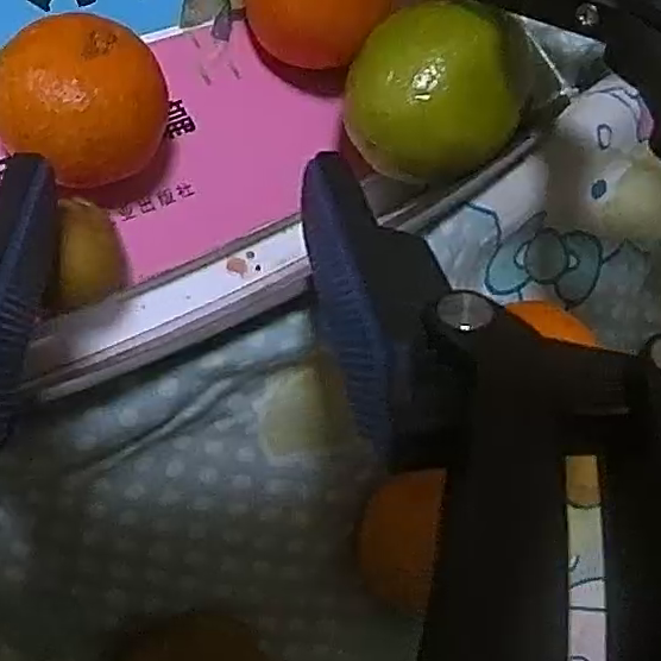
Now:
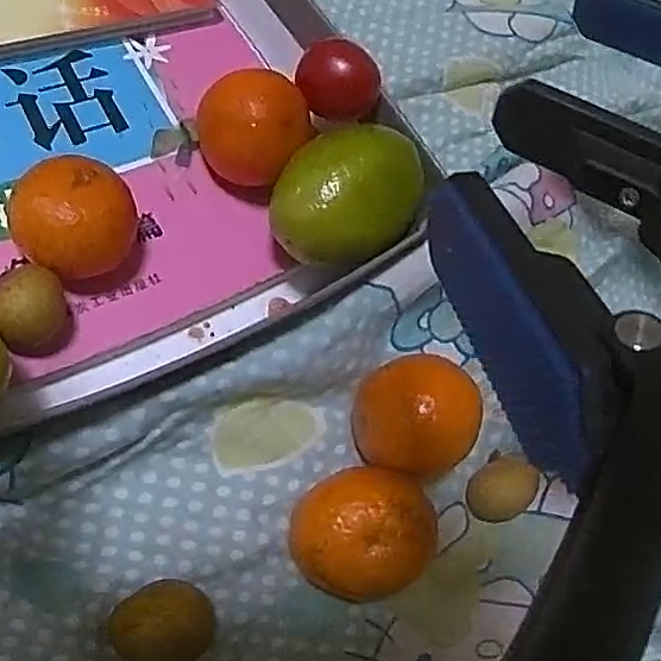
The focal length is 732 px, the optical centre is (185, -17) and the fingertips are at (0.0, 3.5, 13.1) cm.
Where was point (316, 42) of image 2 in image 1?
out of view
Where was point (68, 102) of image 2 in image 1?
out of view
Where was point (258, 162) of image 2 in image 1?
[330, 34]
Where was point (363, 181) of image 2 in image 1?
[475, 65]
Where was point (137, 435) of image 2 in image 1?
[164, 415]
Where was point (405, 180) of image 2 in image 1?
[518, 69]
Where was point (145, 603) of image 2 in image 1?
[170, 643]
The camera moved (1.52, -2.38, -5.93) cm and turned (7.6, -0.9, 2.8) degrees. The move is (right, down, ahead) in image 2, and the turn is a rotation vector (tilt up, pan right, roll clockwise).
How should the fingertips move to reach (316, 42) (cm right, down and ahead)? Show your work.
Match in image 1: out of view, so can't triangulate
Depth ≈ 25.4 cm
Right of the camera = (x − centre x) × depth ÷ focal length = (316 − 185) × 25.4 ÷ 732 = 4.5 cm
Down from the camera = (y − centre y) × depth ÷ focal length = (42 − (-17)) × 25.4 ÷ 732 = 2.0 cm
Offset = (right, down, depth) − fingertips = (4.5, 2.0, 25.4) − (0.0, 3.5, 13.1) = (4.5, -1.5, 12.3) cm
Between the fingers? no
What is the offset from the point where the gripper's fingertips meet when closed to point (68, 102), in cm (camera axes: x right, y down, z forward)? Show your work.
Match in image 1: out of view, so can't triangulate
Depth ≈ 25.8 cm
Right of the camera = (x − centre x) × depth ÷ focal length = (68 − 185) × 25.8 ÷ 732 = -4.1 cm
Down from the camera = (y − centre y) × depth ÷ focal length = (102 − (-17)) × 25.8 ÷ 732 = 4.2 cm
Offset = (right, down, depth) − fingertips = (-4.1, 4.2, 25.8) − (0.0, 3.5, 13.1) = (-4.1, 0.7, 12.7) cm
Between the fingers? no
